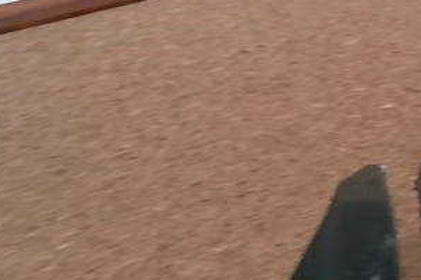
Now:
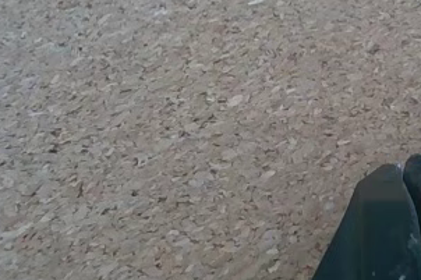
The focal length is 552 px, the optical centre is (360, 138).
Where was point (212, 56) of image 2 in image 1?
[354, 143]
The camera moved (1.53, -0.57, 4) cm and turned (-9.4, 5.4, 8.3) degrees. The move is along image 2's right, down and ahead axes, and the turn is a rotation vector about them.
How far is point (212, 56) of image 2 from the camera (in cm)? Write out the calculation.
Match in image 1: (354, 143)
Lens distortion: small
Corrected for the turn = (354, 143) rotated by (9.4, -5.4, -8.3) degrees = (296, 56)
Shift in x = 296 − 212 = 84 px
Pixels from centre = 296 − 360 = -64 px
Depth = (focal length × move right − pixels from centre × move ahead) ÷ shift = (552 × 1.53 − (-64) × 4) ÷ 84 = (844.56 − (-256)) ÷ 84 = 1100.56 ÷ 84 = 13.1 cm
